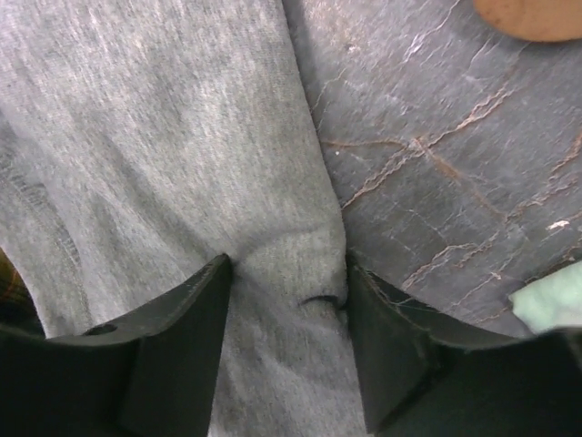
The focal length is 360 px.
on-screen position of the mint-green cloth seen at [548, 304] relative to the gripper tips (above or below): Below.
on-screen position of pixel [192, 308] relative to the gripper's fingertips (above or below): Below.
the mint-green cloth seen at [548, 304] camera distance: 11.3 cm.
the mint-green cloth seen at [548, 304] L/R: Right.
